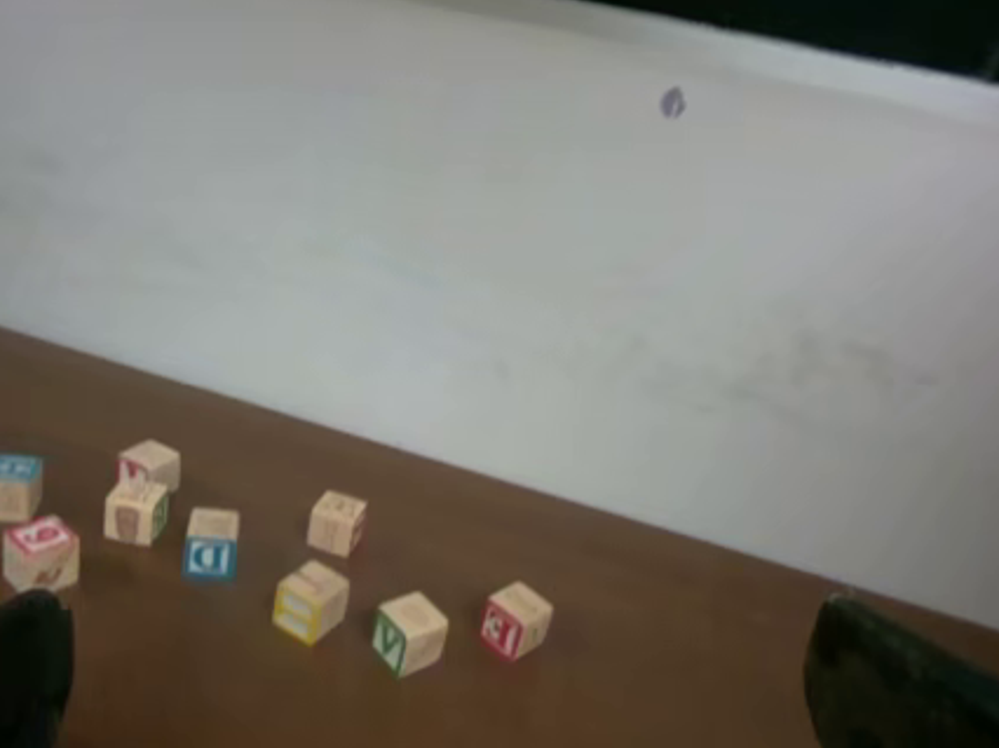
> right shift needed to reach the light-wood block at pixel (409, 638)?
no
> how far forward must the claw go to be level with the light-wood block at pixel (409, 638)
9.6 inches from the fingertips.
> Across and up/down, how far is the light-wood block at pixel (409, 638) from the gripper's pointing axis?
Shift 0.7 inches left and 9.6 inches down.
